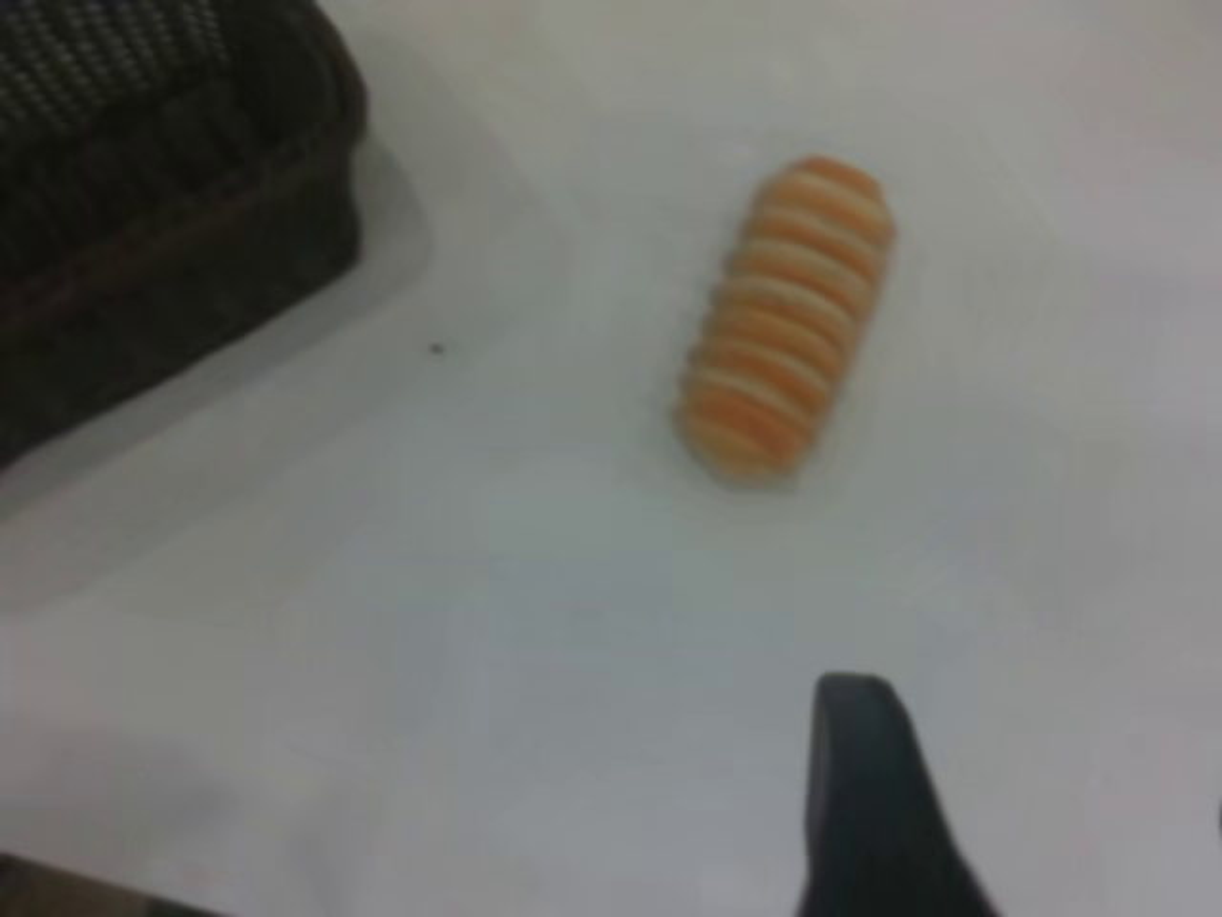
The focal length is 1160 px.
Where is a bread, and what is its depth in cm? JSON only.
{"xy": [787, 316], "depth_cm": 46.4}
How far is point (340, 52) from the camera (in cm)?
46.8
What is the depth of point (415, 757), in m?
0.45
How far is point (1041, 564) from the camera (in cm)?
45.5
